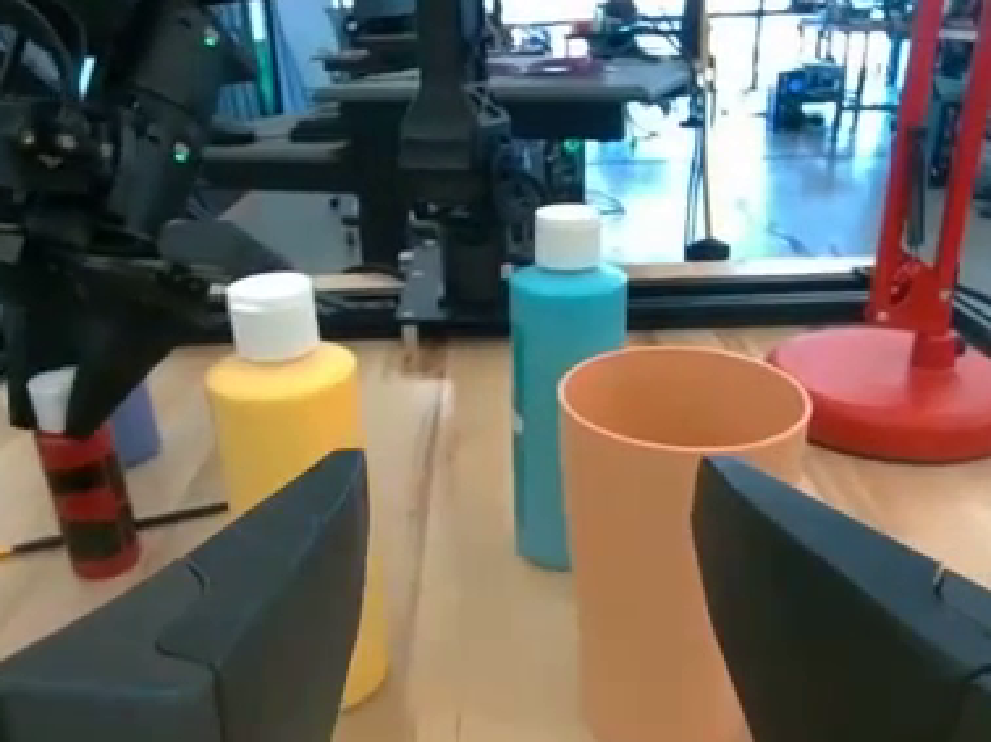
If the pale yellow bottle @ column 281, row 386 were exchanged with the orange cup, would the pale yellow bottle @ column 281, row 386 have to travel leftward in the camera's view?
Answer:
No.
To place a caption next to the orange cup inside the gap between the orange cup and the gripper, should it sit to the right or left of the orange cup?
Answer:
Left.
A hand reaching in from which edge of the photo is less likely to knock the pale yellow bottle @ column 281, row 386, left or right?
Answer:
Right.
